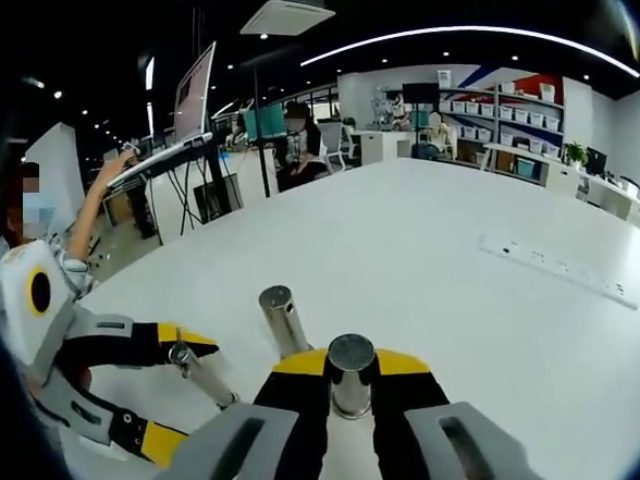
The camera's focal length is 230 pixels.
### For this image, determine the depth of pixel <457, 184>. Tell me briefly.
Maybe 51.4 cm.

### Does pixel <397, 135> lie farther from the camera than pixel <446, 93>?
nope

### Of the two, pixel <320, 107> and pixel <308, 359>, which one is farther back? Tell me briefly.
My answer is pixel <320, 107>.

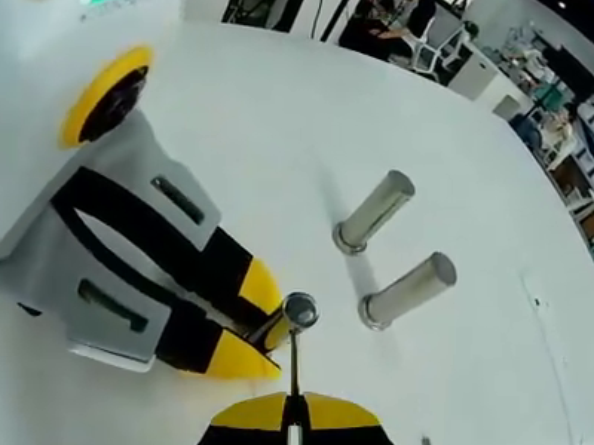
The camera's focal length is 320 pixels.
### For this image, determine the depth of pixel <49, 416>. Tell me briefly.
Maybe 8.9 cm.

### Does pixel <336, 365> lie farther from the camera than pixel <462, 353>?
nope

### Of the two, pixel <149, 341> and pixel <455, 131>, which one is farther back? Tell me briefly.
My answer is pixel <455, 131>.

